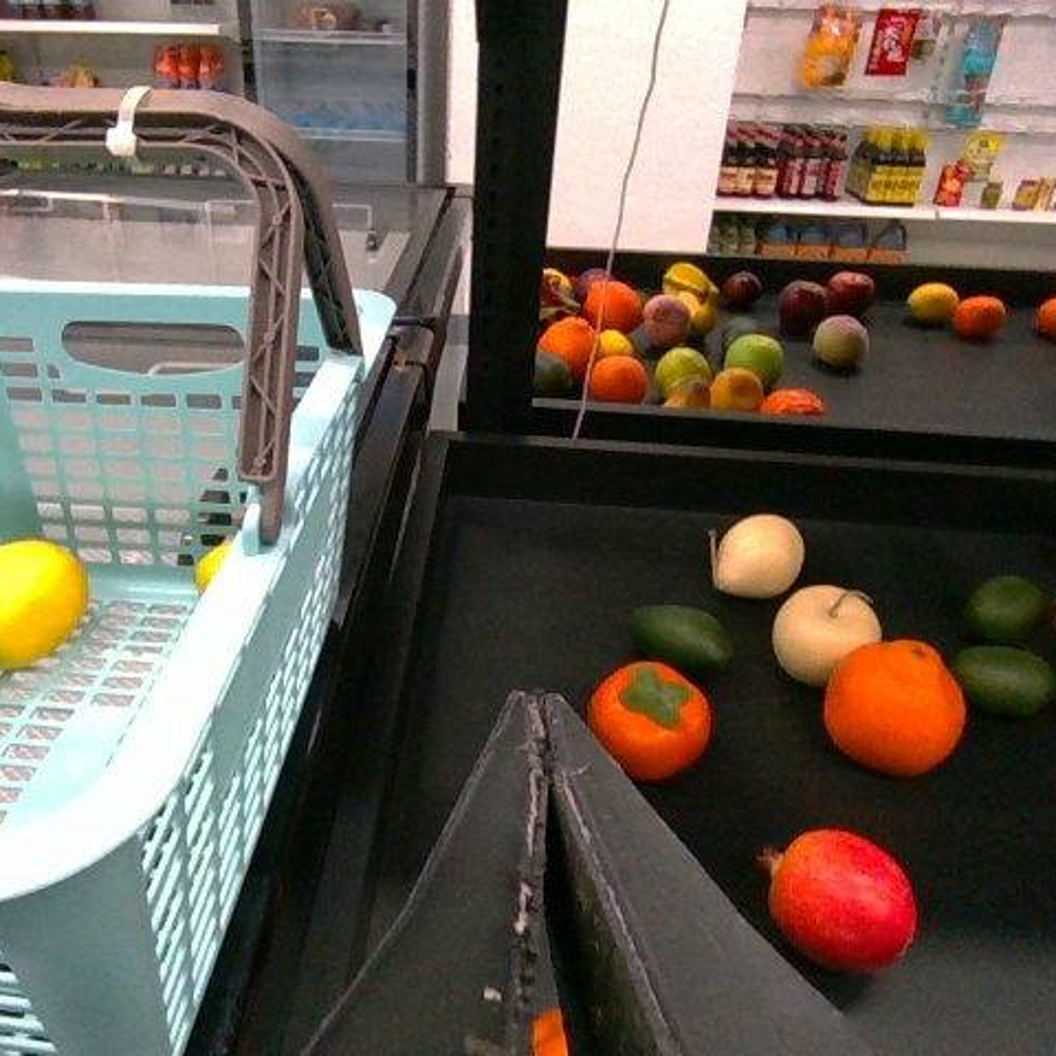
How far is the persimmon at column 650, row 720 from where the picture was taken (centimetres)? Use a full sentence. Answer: From the viewpoint of this photo, the persimmon at column 650, row 720 is 61.9 cm away.
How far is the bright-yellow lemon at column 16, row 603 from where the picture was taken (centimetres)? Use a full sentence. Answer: From the viewpoint of this photo, the bright-yellow lemon at column 16, row 603 is 46.4 cm away.
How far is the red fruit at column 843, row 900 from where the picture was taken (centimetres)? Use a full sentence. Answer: From the viewpoint of this photo, the red fruit at column 843, row 900 is 49.7 cm away.
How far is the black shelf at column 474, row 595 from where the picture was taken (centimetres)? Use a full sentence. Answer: From the viewpoint of this photo, the black shelf at column 474, row 595 is 82.8 cm away.
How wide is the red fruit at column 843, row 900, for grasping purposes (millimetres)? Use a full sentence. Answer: The real-world width of the red fruit at column 843, row 900 is close to 79 mm.
